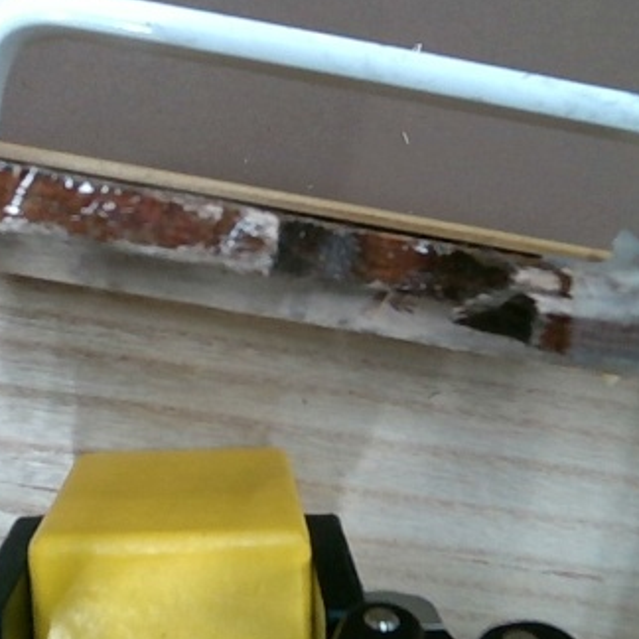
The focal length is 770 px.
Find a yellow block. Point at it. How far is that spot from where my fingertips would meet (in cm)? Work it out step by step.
Where the fingertips would meet: pixel (177, 551), depth ≈ 16.4 cm
Yellow block: pixel (168, 555), depth ≈ 12.7 cm
Forward = object depth - fingertip depth = 12.7 - 16.4 = -3.7 cm
Right of the fingertips ≈ 0.1 cm
Down from the fingertips ≈ -1.3 cm
Straight-line distance = √(forward² + right² + down²) = √((-3.7)² + 0.1² + (-1.3)²) = 3.9 cm
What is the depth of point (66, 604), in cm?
12.7
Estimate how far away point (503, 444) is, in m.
0.178
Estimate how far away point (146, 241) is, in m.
0.105
